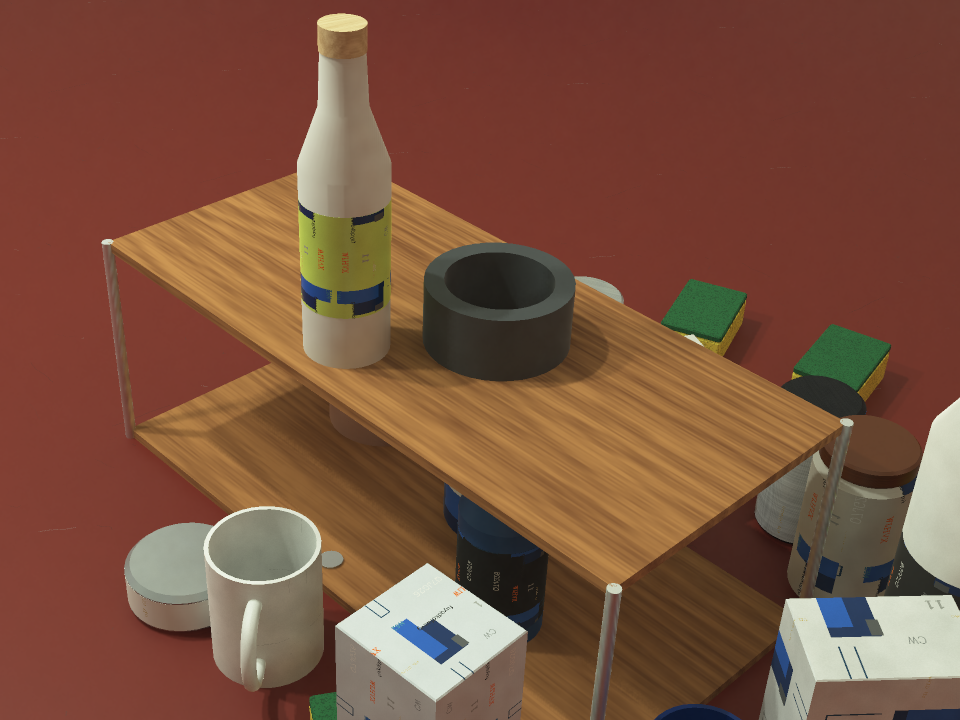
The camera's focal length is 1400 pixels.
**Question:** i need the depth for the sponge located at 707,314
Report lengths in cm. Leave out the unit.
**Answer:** 130.7

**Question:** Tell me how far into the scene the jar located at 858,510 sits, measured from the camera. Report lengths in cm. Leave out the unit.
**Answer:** 97.0

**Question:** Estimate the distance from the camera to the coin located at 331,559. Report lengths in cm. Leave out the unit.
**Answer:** 104.6

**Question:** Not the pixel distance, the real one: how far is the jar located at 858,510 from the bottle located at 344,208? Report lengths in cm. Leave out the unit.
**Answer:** 41.0

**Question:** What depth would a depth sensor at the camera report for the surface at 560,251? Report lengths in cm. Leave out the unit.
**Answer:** 146.4

